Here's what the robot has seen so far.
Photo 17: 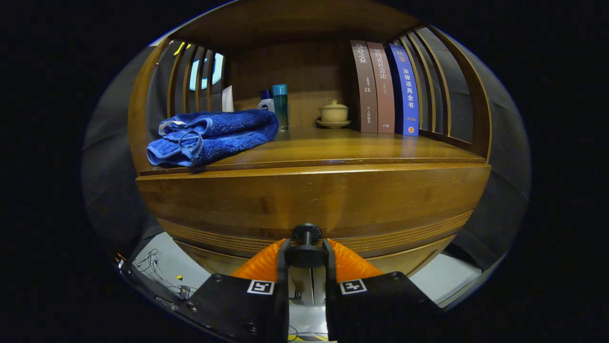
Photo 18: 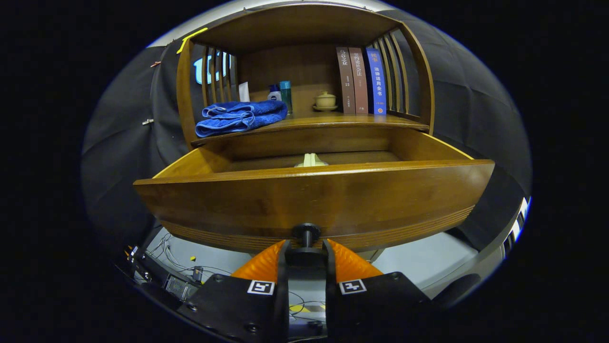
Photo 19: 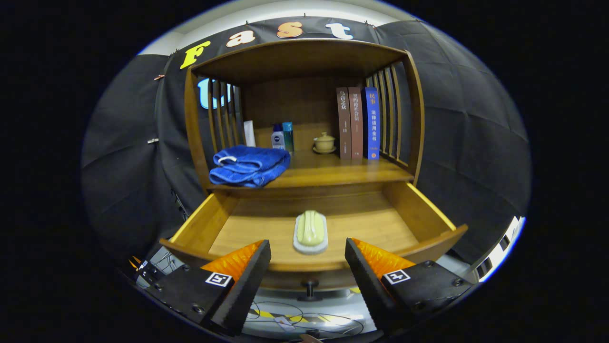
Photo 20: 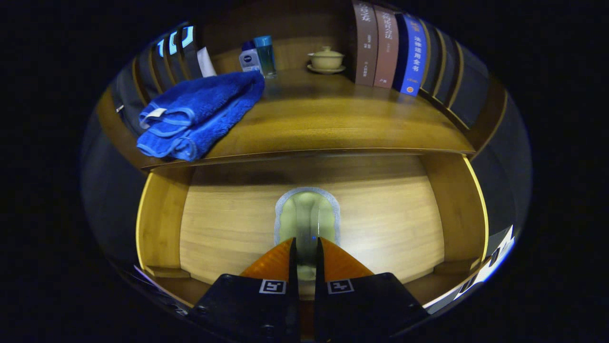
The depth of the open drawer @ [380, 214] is 0.217 m.
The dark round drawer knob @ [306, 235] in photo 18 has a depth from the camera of 0.124 m.
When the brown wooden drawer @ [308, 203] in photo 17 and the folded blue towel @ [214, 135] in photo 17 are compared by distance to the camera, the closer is the brown wooden drawer.
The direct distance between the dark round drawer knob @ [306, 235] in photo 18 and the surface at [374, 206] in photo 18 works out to 0.063 m.
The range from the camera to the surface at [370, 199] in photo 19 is 0.448 m.
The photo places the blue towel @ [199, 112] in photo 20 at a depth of 0.121 m.
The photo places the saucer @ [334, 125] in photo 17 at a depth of 0.342 m.
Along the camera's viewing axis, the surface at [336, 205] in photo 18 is 0.120 m out.
